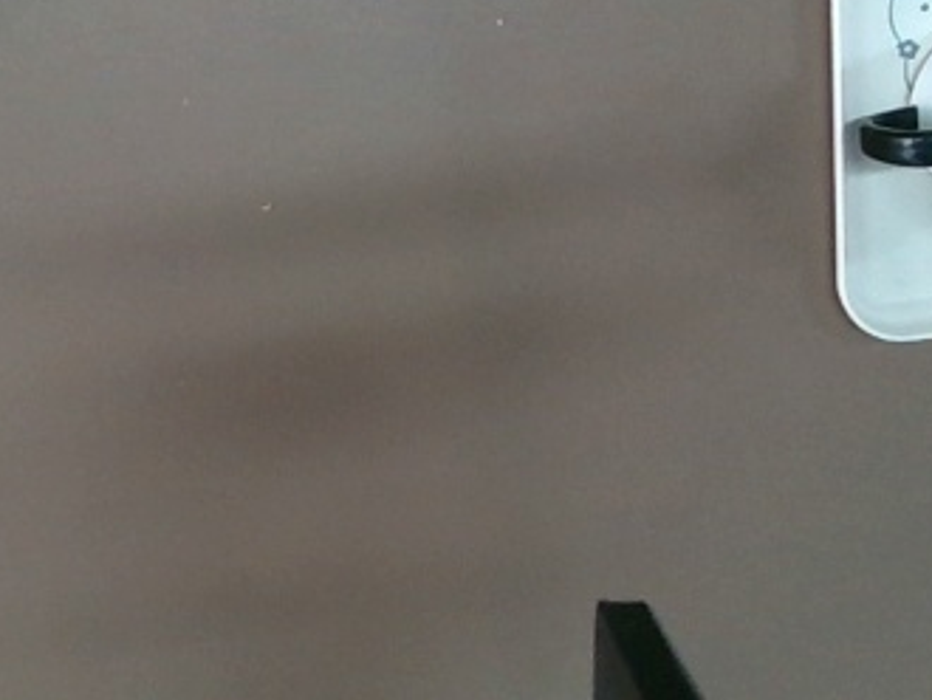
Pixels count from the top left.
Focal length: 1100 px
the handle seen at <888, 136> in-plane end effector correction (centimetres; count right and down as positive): 24.6, -7.0
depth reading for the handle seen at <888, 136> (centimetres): 47.6
